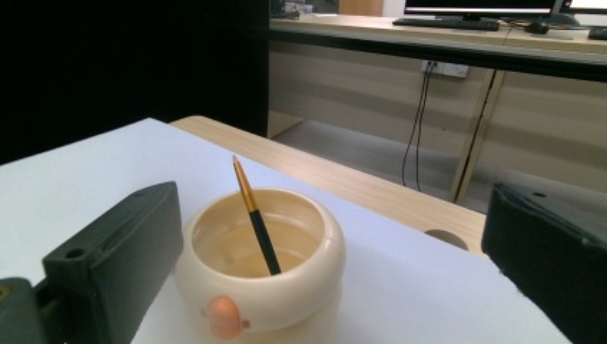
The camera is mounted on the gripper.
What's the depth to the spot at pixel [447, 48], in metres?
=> 0.874
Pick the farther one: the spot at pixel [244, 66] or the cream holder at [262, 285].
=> spot at pixel [244, 66]
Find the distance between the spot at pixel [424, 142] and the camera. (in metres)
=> 1.413
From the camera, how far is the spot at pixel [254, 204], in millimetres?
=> 208
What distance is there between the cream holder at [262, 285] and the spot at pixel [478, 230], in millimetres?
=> 303
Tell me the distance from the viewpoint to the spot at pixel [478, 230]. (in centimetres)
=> 35.5
